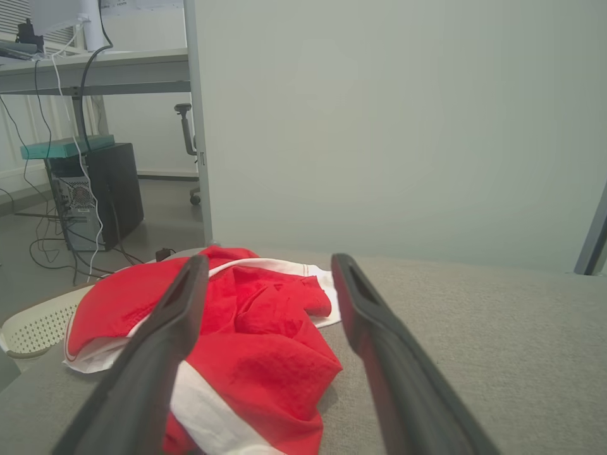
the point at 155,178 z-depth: 2.749 meters.
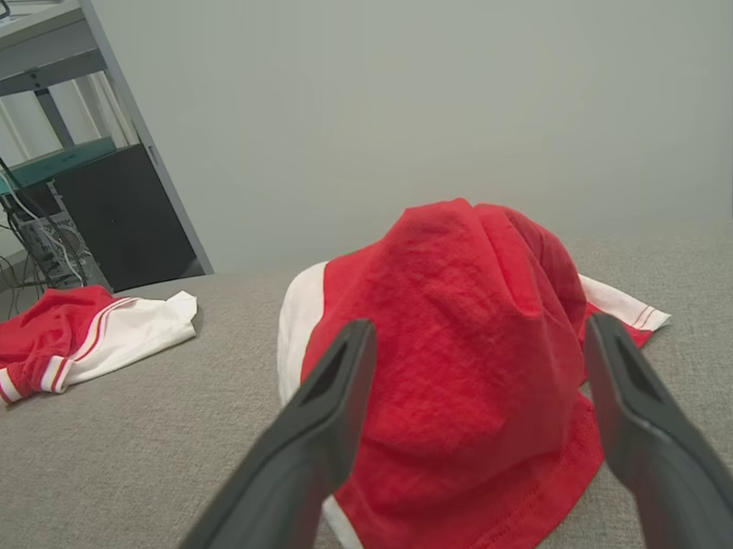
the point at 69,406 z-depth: 0.442 meters.
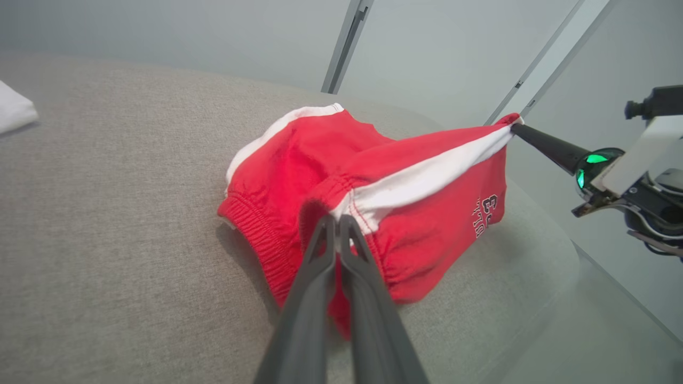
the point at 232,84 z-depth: 0.360 meters.
